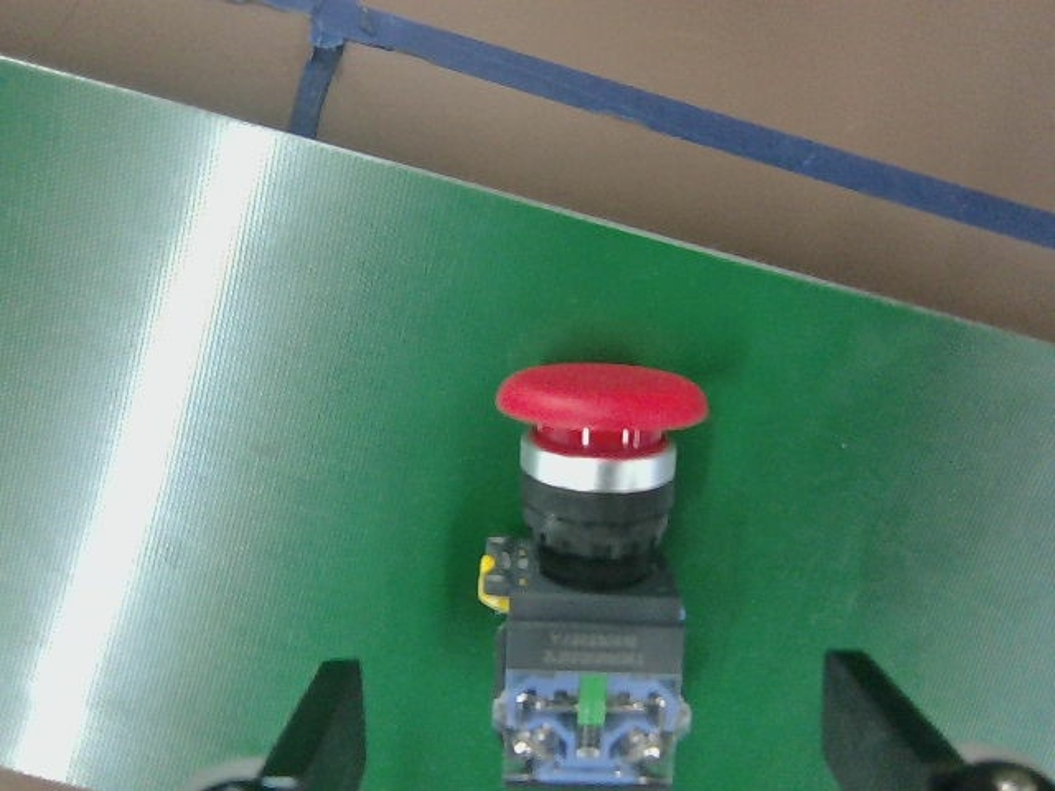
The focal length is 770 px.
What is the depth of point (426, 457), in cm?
16.6
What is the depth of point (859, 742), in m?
0.128
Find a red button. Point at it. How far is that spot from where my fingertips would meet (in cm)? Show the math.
Where the fingertips would meet: at (587, 671), depth ≈ 16.0 cm
Red button: at (584, 407), depth ≈ 14.4 cm
Ahead = object depth - fingertip depth = 14.4 - 16.0 = -1.6 cm
Right of the fingertips ≈ -0.2 cm
Down from the fingertips ≈ -5.5 cm
Distance = √(ahead² + right² + down²) = √((-1.6)² + (-0.2)² + (-5.5)²) = 5.7 cm
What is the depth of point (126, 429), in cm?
16.5
